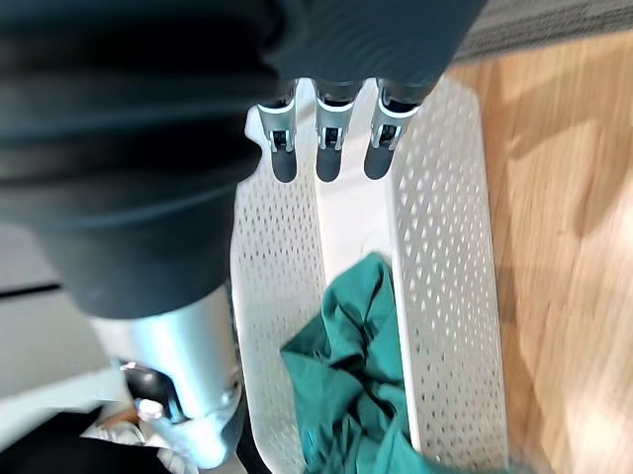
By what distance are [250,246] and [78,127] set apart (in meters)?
0.288

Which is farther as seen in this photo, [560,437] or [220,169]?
[560,437]

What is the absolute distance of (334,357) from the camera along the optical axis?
32.1cm

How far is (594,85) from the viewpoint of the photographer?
0.628ft

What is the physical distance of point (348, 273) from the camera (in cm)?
33.6

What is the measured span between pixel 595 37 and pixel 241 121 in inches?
10.26

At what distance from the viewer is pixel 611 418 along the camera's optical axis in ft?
0.672

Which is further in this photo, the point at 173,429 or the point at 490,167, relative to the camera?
the point at 490,167

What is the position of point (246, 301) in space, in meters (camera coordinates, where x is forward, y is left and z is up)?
(0.327, 0.068, -0.058)

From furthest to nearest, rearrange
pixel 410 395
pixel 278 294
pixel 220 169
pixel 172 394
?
pixel 278 294
pixel 410 395
pixel 172 394
pixel 220 169

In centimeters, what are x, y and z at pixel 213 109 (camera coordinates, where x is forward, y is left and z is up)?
(5.4, 1.7, 2.5)

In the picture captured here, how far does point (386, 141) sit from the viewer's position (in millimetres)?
134

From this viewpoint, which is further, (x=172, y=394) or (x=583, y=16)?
(x=583, y=16)

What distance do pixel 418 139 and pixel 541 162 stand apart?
104mm

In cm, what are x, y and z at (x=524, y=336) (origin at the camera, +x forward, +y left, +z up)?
(24.1, -17.5, -7.1)

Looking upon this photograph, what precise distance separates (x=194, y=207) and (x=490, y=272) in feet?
0.830

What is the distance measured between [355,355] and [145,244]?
296mm

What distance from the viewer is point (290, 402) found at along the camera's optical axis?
0.354m

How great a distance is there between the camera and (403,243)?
0.602 feet

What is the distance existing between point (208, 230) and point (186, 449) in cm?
9.3

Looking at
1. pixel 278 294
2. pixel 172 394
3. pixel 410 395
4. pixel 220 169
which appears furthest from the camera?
pixel 278 294

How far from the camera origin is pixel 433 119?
202 millimetres

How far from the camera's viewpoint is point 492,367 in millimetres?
243
